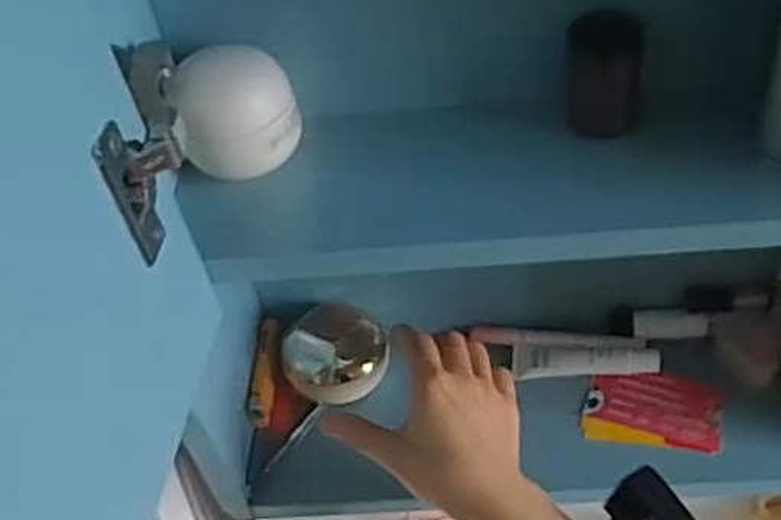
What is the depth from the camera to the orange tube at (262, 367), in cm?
60.1
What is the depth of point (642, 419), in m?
0.593
